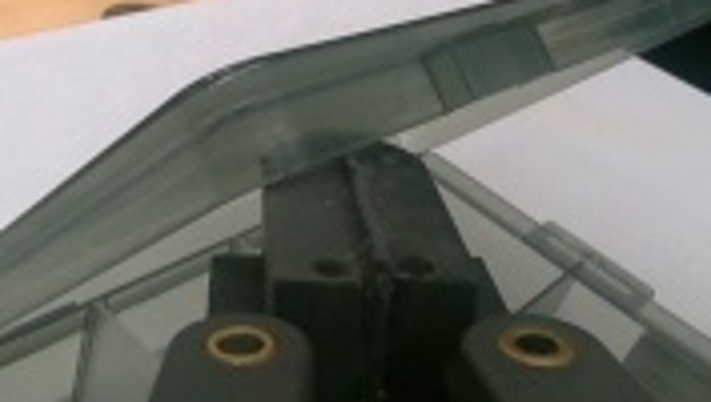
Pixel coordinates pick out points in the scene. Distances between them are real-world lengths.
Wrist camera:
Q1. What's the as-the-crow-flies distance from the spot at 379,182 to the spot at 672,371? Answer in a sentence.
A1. Measured point to point, the spot at 379,182 and the spot at 672,371 are 0.197 m apart.

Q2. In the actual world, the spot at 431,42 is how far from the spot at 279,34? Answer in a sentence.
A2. Measured point to point, the spot at 431,42 and the spot at 279,34 are 0.347 m apart.

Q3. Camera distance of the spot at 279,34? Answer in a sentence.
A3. The z-distance from the camera to the spot at 279,34 is 0.449 m.

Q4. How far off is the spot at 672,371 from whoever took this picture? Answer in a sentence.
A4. The z-distance from the camera to the spot at 672,371 is 0.266 m.

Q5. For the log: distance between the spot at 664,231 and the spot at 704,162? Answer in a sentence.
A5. Going straight from the spot at 664,231 to the spot at 704,162 covers 0.085 m.

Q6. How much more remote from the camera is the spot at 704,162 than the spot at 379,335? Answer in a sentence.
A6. The difference in camera distance, the spot at 704,162 minus the spot at 379,335, is 0.393 m.

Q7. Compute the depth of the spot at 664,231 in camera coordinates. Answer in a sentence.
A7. From where the picture was taken, the spot at 664,231 is about 0.405 m away.

